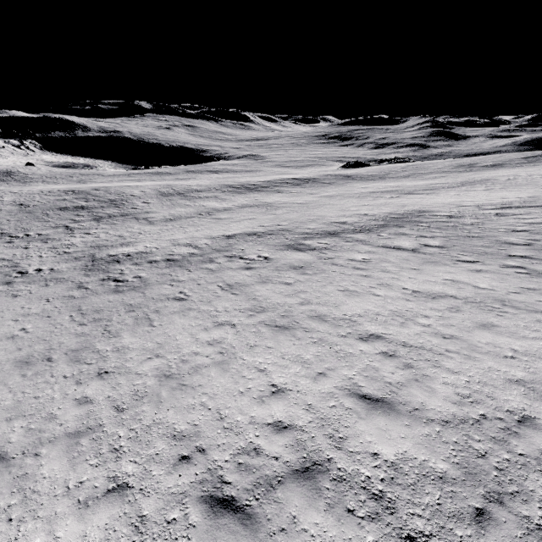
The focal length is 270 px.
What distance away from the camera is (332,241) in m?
19.0

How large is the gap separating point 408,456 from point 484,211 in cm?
2467

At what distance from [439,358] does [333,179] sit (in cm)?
4984

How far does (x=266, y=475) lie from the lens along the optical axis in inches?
222

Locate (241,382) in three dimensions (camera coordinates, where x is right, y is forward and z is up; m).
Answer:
(-0.86, 8.00, -3.29)

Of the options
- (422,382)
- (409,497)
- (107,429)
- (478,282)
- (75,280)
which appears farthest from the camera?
(75,280)

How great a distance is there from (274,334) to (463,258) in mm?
11946

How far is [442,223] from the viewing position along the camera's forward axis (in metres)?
21.1

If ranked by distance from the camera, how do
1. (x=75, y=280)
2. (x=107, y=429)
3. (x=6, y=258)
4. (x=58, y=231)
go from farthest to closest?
(x=58, y=231) → (x=6, y=258) → (x=75, y=280) → (x=107, y=429)

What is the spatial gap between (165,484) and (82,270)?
17.2 metres

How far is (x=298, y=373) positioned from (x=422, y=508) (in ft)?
13.0

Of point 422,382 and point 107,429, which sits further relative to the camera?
point 422,382

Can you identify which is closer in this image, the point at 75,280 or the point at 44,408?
the point at 44,408

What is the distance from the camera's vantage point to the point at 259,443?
627 centimetres

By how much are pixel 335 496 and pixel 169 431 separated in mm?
4094

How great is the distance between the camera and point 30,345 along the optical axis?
10.8m

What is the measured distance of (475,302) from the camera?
10922 mm

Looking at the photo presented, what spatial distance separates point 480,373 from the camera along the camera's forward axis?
302 inches

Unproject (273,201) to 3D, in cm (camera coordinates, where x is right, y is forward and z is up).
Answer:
(41, 3791, 965)

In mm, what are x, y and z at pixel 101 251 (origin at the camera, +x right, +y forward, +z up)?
(-13814, 22047, 1619)

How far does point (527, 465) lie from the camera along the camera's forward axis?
548 cm

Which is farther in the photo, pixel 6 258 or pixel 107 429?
pixel 6 258

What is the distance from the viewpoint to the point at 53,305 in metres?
14.0
